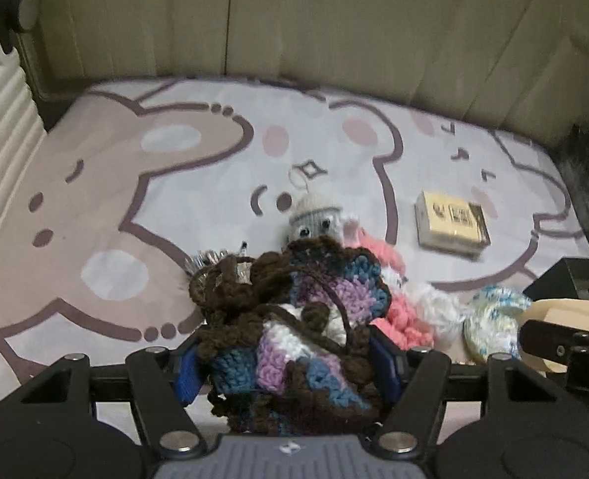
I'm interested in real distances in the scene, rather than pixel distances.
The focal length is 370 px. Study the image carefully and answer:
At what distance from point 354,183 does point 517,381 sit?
1.051ft

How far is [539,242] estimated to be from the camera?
0.398 metres

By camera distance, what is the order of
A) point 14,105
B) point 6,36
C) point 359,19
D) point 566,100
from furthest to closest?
point 566,100 > point 359,19 > point 14,105 > point 6,36

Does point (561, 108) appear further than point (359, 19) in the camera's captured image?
Yes

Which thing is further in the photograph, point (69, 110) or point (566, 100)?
point (566, 100)

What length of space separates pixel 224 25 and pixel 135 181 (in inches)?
8.65

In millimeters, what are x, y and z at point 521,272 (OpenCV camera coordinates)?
(261, 36, 365)

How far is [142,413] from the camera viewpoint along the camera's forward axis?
0.067 meters

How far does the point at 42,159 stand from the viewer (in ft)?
1.155

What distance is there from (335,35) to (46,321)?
0.437 metres

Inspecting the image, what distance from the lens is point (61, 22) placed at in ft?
1.137

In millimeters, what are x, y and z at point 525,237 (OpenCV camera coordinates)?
(290, -4, 398)

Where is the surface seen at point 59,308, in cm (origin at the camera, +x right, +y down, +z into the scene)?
(-19.8, 5.8, 26.3)

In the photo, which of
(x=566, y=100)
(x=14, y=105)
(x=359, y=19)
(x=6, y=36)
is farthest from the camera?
(x=566, y=100)

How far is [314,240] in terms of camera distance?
142mm

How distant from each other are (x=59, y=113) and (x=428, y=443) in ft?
1.777

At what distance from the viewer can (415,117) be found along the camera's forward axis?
467 mm

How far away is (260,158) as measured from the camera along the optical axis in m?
0.385

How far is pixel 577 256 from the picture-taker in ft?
1.322

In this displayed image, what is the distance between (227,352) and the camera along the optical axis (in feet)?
0.399

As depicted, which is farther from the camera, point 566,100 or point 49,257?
point 566,100

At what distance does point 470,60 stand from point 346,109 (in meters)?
0.189

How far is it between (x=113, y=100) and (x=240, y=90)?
165 mm
